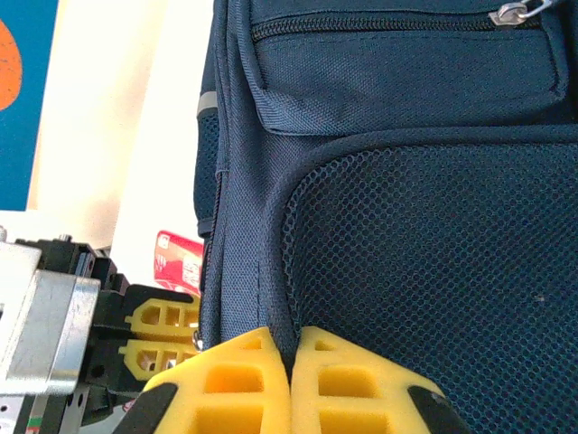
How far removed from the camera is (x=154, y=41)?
64.4 centimetres

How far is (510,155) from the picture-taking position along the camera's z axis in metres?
0.107

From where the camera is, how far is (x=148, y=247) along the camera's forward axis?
1.859 feet

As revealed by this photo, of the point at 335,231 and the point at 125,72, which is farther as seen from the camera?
the point at 125,72

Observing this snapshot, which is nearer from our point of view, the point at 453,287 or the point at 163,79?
the point at 453,287

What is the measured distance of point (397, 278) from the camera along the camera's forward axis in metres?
0.105

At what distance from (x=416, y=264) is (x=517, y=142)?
1.97 inches

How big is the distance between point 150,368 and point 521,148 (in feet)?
0.639

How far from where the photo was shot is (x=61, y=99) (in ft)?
1.899

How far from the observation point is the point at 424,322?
10.4 cm

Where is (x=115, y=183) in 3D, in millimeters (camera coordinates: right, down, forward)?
(-338, -65, 693)

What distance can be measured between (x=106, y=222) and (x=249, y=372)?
2.408 feet

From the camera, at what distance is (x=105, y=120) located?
0.636 meters

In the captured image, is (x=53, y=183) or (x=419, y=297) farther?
(x=53, y=183)

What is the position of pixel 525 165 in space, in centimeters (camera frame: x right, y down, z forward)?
(7.3, -1.6, 10.7)

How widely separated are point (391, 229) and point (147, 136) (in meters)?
0.570

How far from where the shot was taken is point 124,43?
0.611 metres
